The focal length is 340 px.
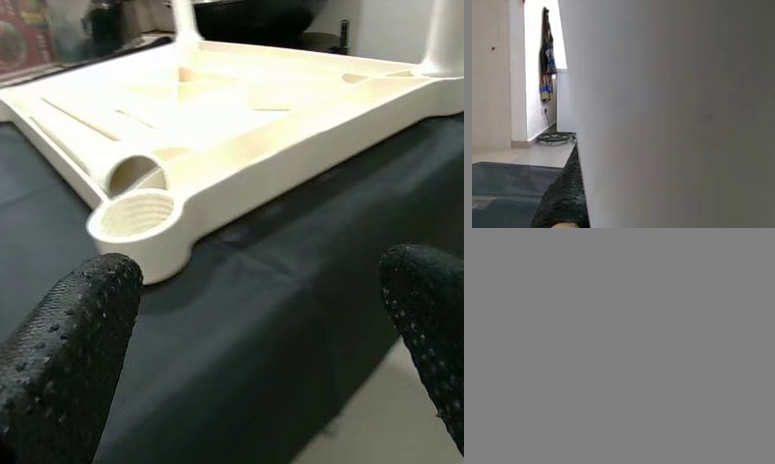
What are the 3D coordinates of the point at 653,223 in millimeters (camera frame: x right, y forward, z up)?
(5, 58, -19)

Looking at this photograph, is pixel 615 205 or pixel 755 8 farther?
pixel 615 205

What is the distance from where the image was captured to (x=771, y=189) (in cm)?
5.1

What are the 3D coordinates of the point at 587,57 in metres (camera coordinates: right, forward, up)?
(-0.005, 0.051, 0.008)

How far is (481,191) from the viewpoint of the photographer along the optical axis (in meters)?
0.85

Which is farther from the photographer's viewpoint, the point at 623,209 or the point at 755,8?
the point at 623,209

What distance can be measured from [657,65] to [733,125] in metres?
0.01

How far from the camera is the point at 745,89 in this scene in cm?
4.4

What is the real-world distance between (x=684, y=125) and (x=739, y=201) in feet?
0.05

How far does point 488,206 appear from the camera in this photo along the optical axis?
772 mm

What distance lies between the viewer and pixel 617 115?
5.2cm

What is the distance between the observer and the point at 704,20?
0.04 metres

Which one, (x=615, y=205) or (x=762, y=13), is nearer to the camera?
(x=762, y=13)

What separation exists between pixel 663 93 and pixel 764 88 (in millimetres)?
13

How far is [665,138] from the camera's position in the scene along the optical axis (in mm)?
50

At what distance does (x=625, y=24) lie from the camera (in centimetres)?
4.5

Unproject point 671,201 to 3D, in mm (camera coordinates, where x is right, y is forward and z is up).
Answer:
(8, 55, -14)

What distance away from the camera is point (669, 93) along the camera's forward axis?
0.05m
